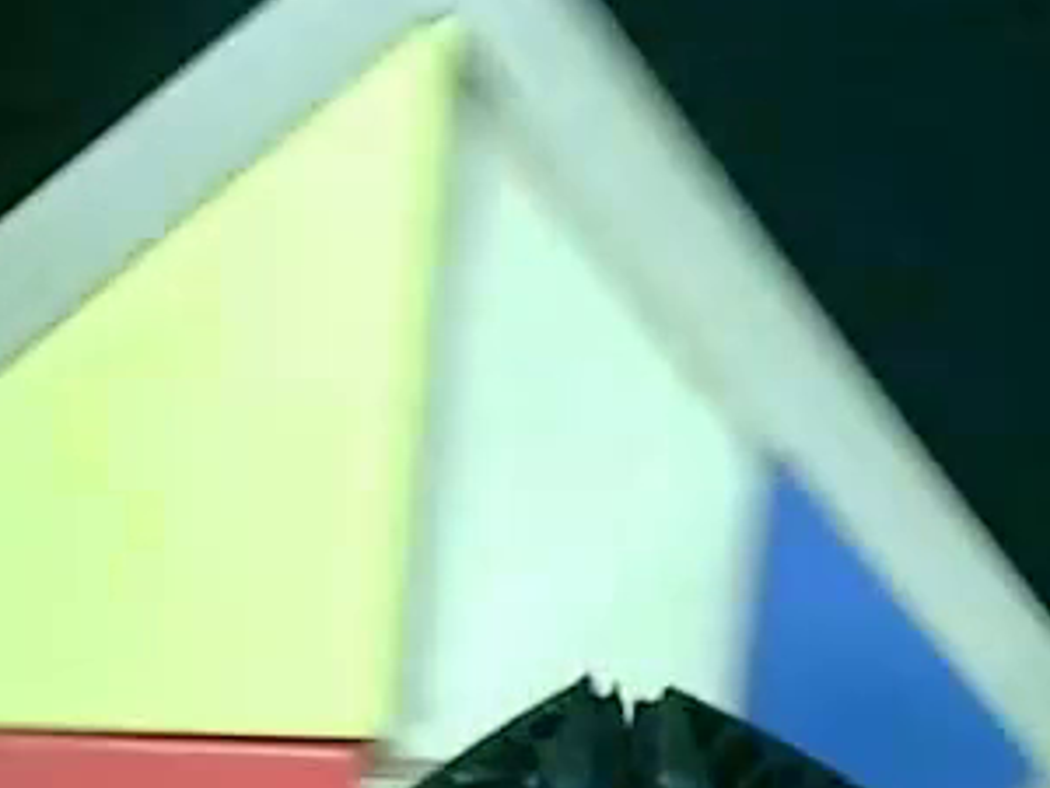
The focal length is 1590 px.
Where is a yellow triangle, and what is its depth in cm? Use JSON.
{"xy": [145, 537], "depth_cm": 16.0}
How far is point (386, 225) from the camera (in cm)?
16.0
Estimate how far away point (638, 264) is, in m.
0.17
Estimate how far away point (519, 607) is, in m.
0.17
